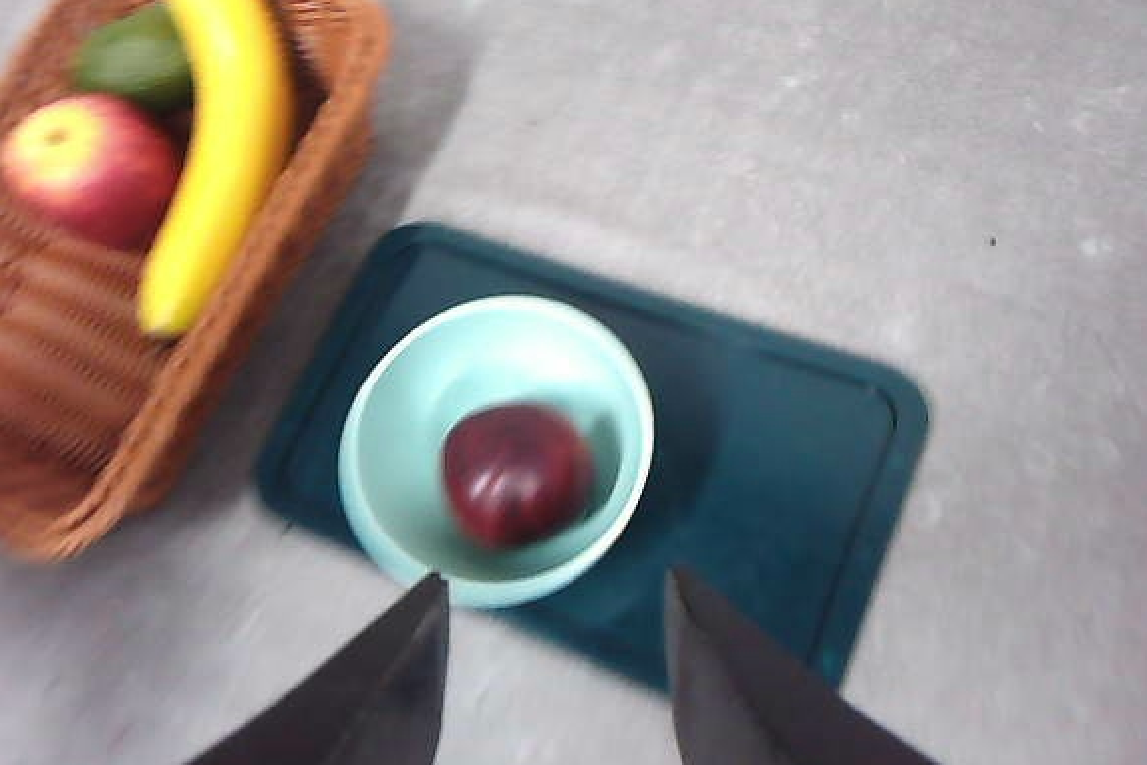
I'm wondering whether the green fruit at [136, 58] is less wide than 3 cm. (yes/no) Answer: no
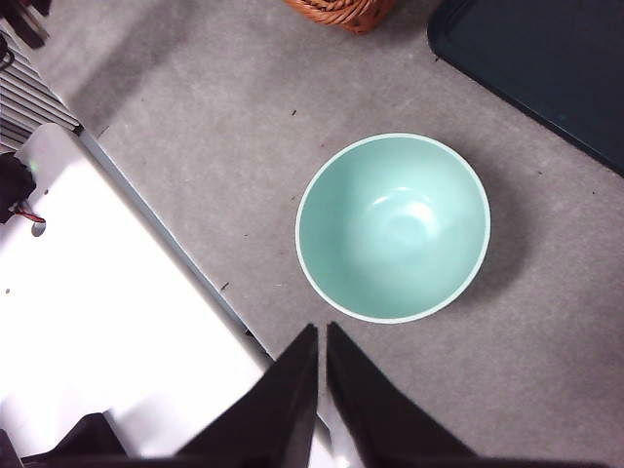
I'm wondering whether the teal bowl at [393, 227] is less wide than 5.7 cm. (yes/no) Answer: no
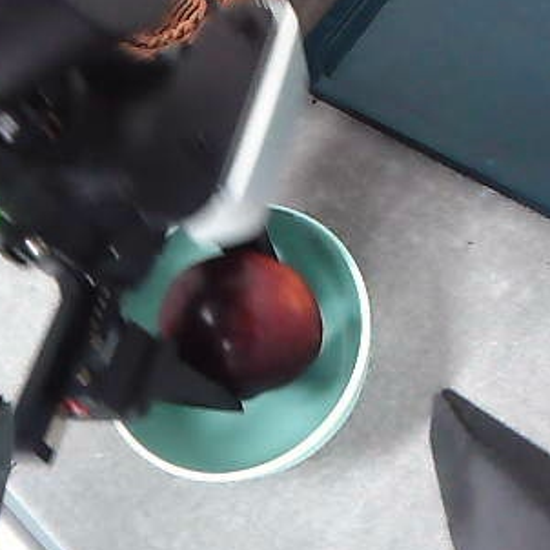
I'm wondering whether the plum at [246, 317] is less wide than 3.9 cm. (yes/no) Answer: no
